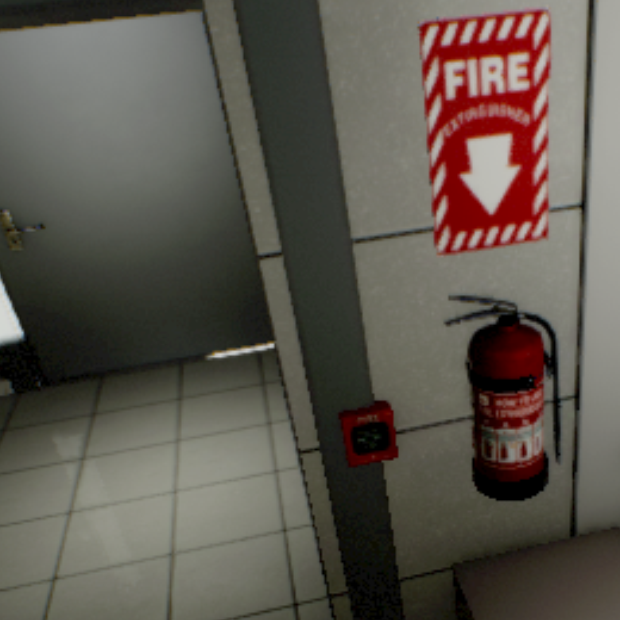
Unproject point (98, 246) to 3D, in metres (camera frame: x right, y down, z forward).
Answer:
(-1.19, -0.30, 4.93)

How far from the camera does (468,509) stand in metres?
2.00

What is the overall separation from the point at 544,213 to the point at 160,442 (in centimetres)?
307

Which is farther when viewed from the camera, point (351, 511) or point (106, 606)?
point (106, 606)

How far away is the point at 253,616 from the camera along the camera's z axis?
2.92 metres

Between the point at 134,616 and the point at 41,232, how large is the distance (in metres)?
2.56

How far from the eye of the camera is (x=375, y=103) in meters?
1.62

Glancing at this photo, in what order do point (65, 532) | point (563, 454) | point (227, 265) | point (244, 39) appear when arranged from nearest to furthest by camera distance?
point (244, 39)
point (563, 454)
point (65, 532)
point (227, 265)

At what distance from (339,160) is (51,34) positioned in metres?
3.36

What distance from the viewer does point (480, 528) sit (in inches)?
79.9

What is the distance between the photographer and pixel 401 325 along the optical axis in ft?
5.87

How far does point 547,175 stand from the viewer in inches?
66.8

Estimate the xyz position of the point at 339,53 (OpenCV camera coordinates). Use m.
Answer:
(0.07, -0.46, 1.58)

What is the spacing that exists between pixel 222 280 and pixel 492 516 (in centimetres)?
328

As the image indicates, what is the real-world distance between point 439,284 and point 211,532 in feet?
7.09

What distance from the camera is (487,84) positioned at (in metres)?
1.62

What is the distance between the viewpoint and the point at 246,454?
13.3 feet

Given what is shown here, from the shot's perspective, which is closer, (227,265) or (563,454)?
(563,454)

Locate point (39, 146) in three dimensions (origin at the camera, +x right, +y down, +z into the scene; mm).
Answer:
(-1401, -801, 4717)

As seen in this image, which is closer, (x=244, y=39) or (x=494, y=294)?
(x=244, y=39)

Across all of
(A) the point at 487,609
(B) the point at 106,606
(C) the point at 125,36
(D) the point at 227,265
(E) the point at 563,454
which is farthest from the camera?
(D) the point at 227,265

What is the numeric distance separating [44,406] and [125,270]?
96 cm

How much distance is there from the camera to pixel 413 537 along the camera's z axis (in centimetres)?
201
